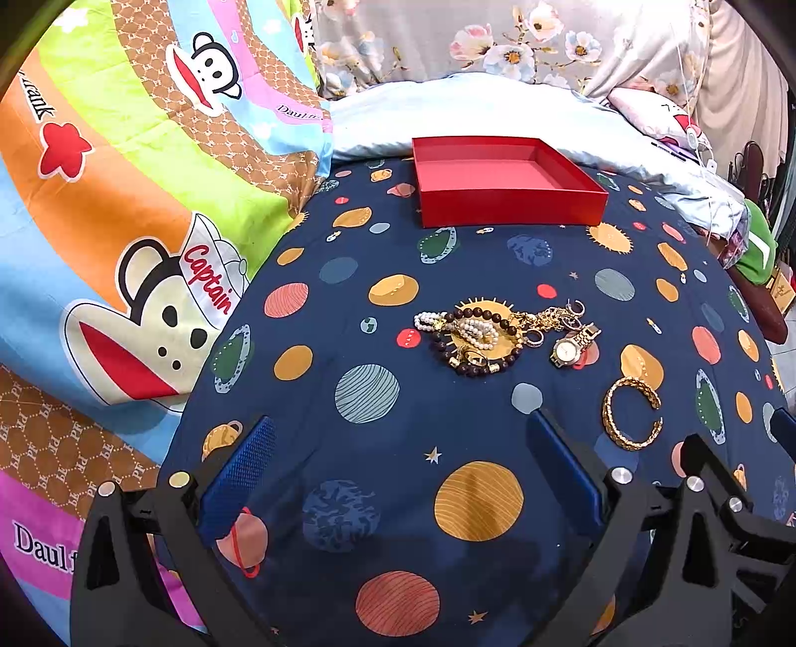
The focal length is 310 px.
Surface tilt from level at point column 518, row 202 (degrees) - 90°
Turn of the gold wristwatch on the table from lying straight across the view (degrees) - 30°
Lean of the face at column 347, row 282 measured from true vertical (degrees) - 90°
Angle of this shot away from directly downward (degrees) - 41°
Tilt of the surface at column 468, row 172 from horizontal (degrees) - 1°
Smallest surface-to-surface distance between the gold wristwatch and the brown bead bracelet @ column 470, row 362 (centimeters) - 2.5 cm
